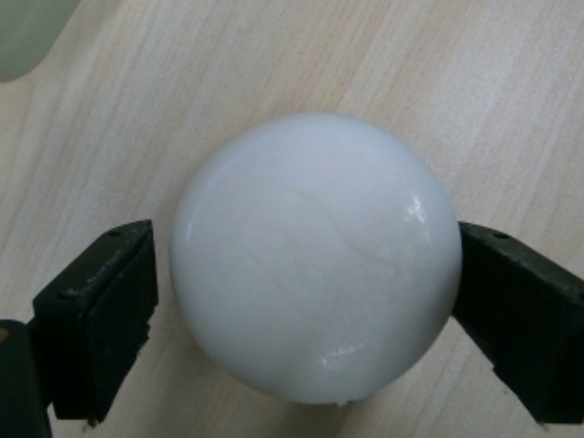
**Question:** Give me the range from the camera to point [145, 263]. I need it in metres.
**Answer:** 0.083 metres.

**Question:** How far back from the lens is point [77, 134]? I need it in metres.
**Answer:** 0.114 metres.

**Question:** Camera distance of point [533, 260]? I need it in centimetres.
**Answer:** 7.8 centimetres.

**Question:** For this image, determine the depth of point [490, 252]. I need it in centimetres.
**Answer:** 8.3 centimetres.

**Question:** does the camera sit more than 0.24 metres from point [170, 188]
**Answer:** No.

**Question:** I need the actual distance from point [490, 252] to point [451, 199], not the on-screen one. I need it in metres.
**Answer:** 0.041 metres.

